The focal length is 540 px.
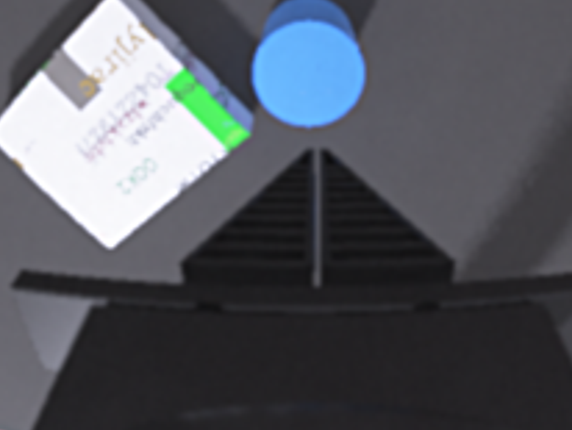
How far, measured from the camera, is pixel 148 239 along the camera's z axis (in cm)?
38.0

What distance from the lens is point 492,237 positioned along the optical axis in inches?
14.65

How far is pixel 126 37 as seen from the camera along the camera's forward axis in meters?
0.27

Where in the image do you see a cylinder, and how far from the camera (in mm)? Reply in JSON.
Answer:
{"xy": [309, 62], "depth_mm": 242}

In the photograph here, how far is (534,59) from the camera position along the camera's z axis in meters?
0.30

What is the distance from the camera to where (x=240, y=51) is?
301mm

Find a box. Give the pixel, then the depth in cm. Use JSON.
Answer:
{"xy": [120, 117], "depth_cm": 30.0}

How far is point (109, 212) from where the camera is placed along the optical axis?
13.28 inches
